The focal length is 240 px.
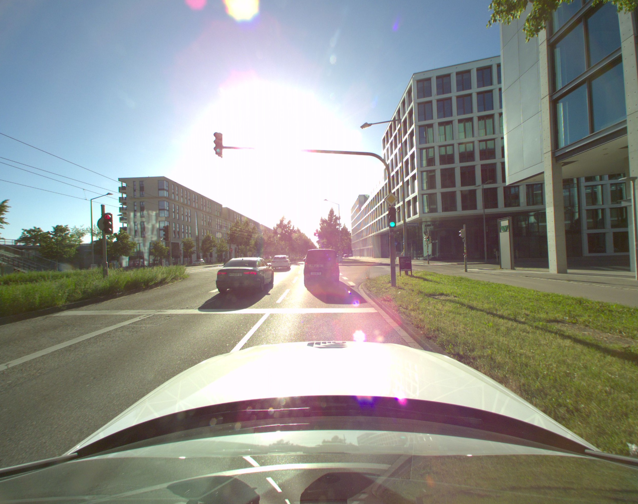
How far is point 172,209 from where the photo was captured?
235 ft

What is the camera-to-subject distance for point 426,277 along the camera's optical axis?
501 inches

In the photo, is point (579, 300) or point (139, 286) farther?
point (139, 286)

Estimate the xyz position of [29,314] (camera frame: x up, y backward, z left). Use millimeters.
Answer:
(-1608, -6098, 7499)

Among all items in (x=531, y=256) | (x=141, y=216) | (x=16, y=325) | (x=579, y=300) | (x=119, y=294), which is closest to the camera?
(x=16, y=325)

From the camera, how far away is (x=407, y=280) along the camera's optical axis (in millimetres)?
11452

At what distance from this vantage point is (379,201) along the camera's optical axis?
5922 centimetres

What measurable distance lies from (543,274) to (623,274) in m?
3.21

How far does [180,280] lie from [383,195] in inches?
517

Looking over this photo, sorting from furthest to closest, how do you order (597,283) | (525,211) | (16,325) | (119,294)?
(525,211) > (597,283) > (119,294) > (16,325)

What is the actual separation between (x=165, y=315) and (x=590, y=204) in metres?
51.4

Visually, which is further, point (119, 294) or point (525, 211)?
point (525, 211)

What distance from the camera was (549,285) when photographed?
10.3m

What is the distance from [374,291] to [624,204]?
50.4 feet

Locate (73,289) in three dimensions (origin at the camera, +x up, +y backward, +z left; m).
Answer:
(-1.26, -7.84, 8.22)

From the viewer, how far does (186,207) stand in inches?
3121

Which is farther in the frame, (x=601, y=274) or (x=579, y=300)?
(x=601, y=274)

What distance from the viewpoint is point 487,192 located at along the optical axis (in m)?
33.3

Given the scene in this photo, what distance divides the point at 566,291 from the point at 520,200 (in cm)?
3091

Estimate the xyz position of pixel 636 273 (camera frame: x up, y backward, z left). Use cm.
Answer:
(-100, -1070, -1401)

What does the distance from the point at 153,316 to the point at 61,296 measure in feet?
11.5

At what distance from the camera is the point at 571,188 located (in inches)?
1378

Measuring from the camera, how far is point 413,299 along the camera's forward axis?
6532mm
